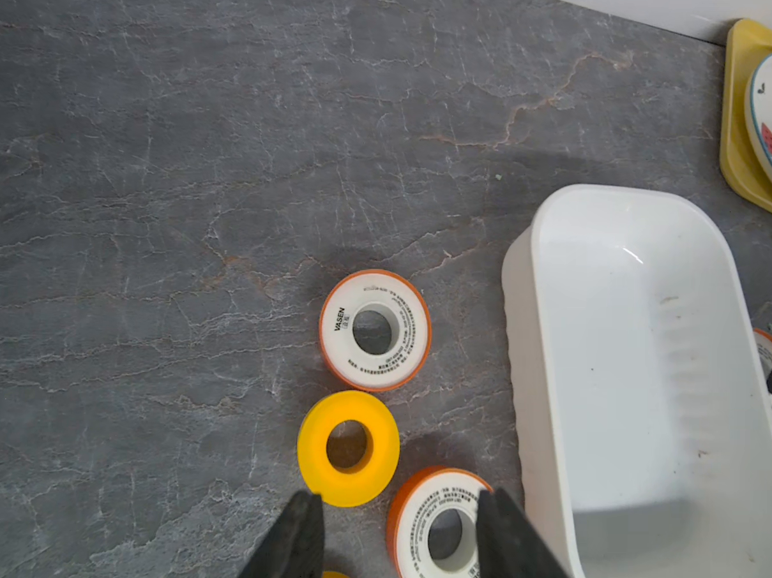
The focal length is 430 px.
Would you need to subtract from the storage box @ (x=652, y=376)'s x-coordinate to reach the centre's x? yes
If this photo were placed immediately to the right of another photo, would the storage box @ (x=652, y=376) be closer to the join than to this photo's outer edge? no
